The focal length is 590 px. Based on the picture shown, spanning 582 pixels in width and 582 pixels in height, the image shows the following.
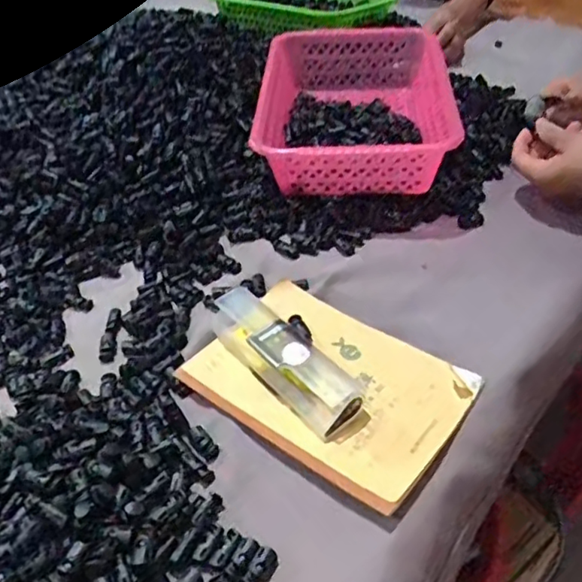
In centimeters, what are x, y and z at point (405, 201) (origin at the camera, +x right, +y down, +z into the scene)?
(12.4, -9.7, 63.8)

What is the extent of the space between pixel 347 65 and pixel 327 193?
0.26 meters

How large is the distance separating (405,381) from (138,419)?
21.2 cm

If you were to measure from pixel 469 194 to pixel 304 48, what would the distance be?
311 mm

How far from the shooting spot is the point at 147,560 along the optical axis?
0.37 m

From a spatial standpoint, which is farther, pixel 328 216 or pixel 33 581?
pixel 328 216

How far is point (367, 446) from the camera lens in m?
0.43

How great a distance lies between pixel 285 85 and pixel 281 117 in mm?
70

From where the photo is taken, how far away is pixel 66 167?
66.9 cm

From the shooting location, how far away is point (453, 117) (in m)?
0.61

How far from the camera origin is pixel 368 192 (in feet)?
2.10

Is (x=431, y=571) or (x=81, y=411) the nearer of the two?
(x=431, y=571)

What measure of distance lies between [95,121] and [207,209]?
0.619 ft

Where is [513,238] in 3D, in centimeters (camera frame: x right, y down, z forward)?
(24.1, -5.7, 63.9)

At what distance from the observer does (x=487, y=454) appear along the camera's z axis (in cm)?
44.8

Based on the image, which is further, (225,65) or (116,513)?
(225,65)

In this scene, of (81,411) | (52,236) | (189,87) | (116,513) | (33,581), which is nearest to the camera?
(33,581)

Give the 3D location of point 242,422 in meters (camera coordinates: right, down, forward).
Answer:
(-0.038, 0.102, 0.457)

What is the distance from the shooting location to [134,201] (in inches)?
25.41

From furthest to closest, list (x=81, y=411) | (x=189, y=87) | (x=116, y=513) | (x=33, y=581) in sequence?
1. (x=189, y=87)
2. (x=81, y=411)
3. (x=116, y=513)
4. (x=33, y=581)

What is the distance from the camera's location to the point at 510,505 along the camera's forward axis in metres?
0.59

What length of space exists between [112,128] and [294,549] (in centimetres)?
50.5

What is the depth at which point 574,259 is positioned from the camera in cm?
64.1
